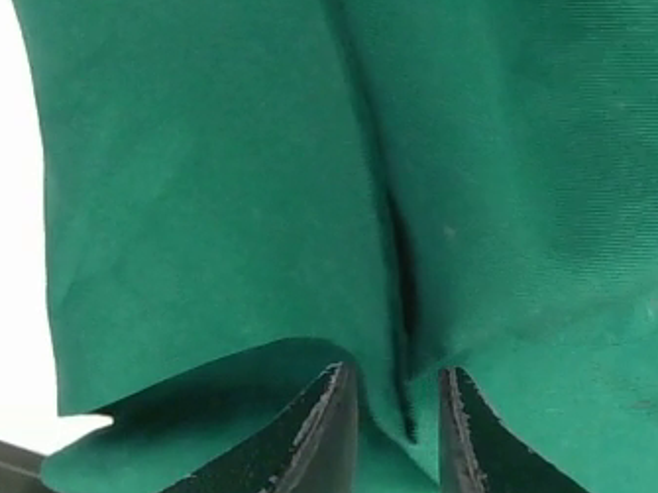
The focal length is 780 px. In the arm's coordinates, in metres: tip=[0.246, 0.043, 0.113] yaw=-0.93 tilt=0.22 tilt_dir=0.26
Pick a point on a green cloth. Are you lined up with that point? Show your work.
Green cloth: pixel (647, 116)
Spot straight below the gripper: (391, 234)
Gap right in the picture ≈ 0.054 m
Gap up in the picture ≈ 0.035 m
Picture right, in the arm's axes = (cos(yaw), sin(yaw)) = (cos(-0.93), sin(-0.93)) = (0.598, -0.802)
Picture up, in the arm's axes = (-sin(yaw), cos(yaw)) = (0.802, 0.598)
Move = gap right · picture right + gap up · picture up = 0.054 · (0.598, -0.802) + 0.035 · (0.802, 0.598) = (0.060, -0.022) m
Goal = tip + move = (0.246, 0.043) + (0.060, -0.022) = (0.306, 0.021) m
Distance to move = √(0.060² + (-0.022)²) = 0.064 m
Lined up (within 0.02 m)? 0.064 ≥ 0.02, so no
